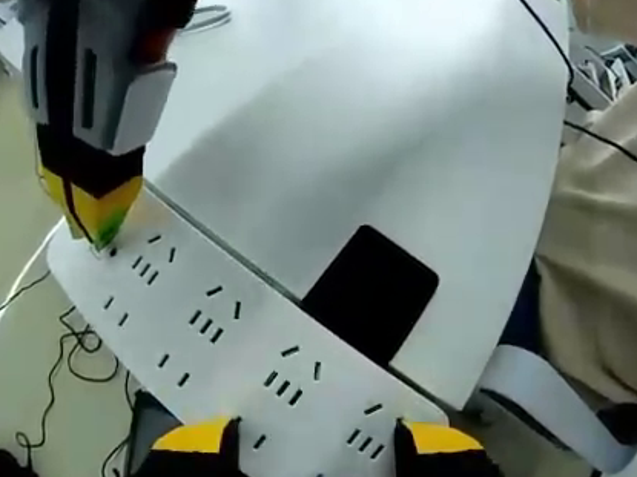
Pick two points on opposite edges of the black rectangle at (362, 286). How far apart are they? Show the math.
Real span ~ 5.0 cm
Edges: (331, 264), (415, 324)
Span in the image = sqrt((415 - 331)**2 + (324 - 264)**2) = 103 px
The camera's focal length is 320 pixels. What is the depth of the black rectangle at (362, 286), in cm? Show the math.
Depth = focal length * real span / span in the image = 320 * 5.0 / 103 = 15.5 cm
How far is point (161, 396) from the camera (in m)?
0.124
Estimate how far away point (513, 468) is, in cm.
59.5
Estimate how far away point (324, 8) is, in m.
0.246
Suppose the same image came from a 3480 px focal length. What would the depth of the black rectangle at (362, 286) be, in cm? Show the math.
Depth = focal length * real span / span in the image = 3480 * 5.0 / 103 = 168.9 cm
